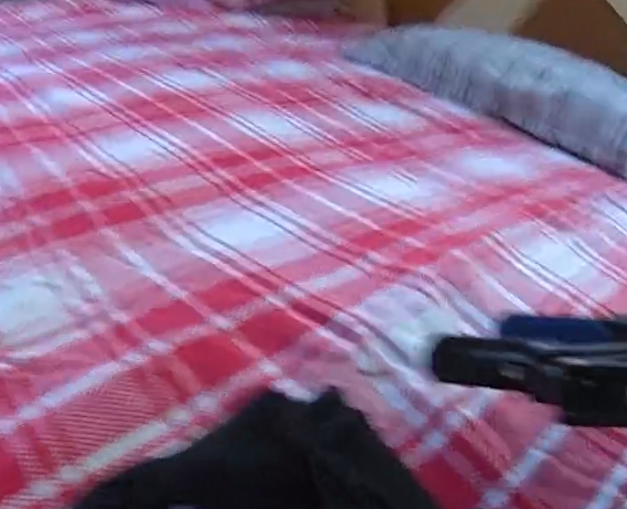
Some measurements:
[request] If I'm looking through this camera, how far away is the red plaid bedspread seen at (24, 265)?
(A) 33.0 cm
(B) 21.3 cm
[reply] (A) 33.0 cm
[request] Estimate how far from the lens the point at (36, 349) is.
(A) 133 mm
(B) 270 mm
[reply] (B) 270 mm
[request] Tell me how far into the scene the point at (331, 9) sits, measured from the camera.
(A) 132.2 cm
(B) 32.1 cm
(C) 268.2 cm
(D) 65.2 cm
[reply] (A) 132.2 cm
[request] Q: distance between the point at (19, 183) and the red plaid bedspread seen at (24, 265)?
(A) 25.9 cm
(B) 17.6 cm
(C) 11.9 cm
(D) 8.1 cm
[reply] (C) 11.9 cm
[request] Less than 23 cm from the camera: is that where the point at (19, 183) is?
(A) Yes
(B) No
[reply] (B) No
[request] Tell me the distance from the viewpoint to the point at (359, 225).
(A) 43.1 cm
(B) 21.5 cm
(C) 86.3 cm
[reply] (A) 43.1 cm
